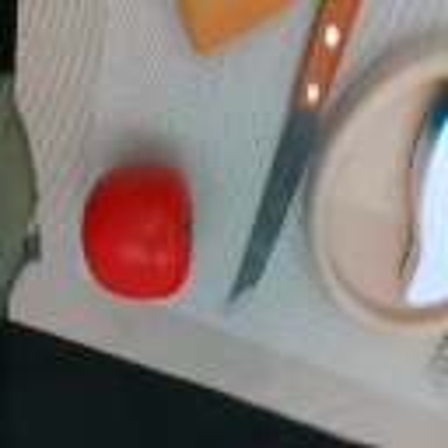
<question>I'm about to grab the tomato near (134,232). How wide is it? [centimeters] Tell me briefly.</question>
<answer>Maybe 5.6cm.</answer>
<question>Quick one: depth of the tomato near (134,232)? [centimeters] Tell me briefly.</question>
<answer>Depth: 21.8cm.</answer>
